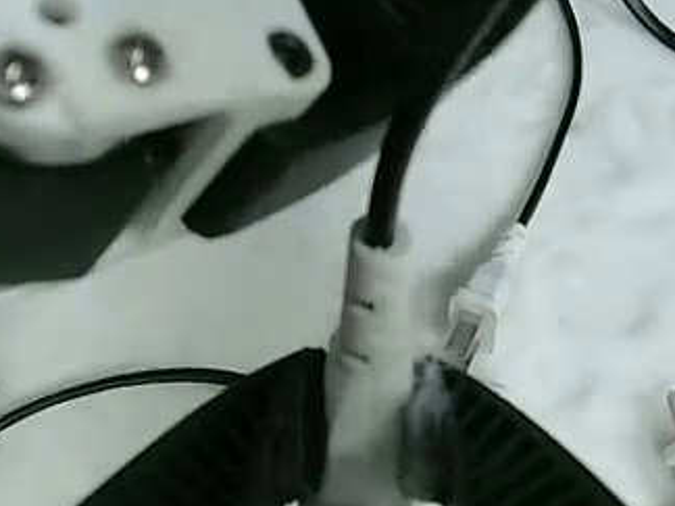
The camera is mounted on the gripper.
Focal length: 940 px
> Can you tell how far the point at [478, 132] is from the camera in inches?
11.5
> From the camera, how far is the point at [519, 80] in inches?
11.9
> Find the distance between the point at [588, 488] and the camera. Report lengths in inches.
4.0
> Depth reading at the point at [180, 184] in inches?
3.9
